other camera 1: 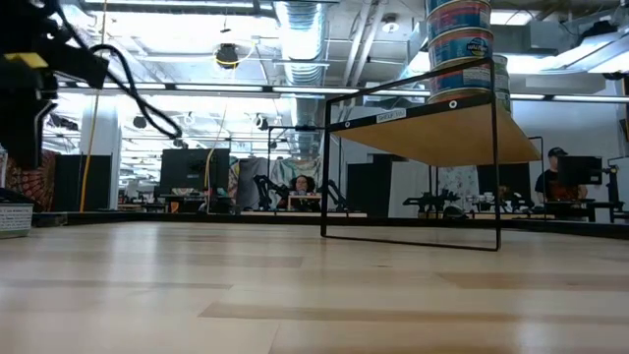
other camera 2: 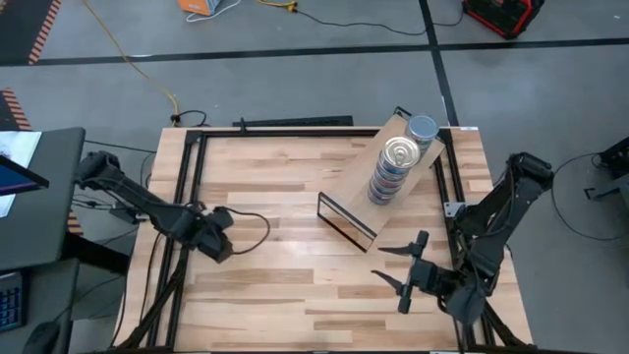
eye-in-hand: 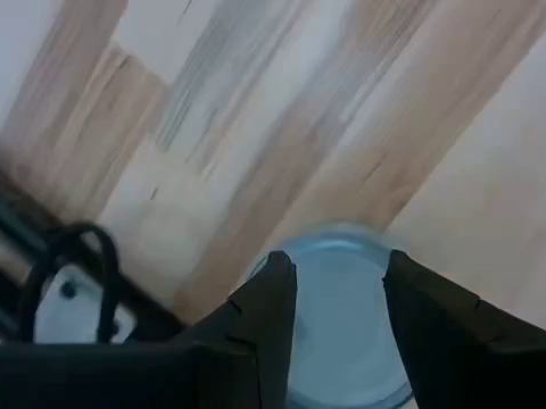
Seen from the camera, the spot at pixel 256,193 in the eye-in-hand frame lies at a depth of 187 millimeters.
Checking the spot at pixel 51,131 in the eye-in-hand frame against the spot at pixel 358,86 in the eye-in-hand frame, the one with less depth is the spot at pixel 358,86 in the eye-in-hand frame.
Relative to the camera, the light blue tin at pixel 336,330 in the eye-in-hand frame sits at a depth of 178 millimeters.
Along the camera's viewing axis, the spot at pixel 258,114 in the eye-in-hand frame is 182 millimeters out.
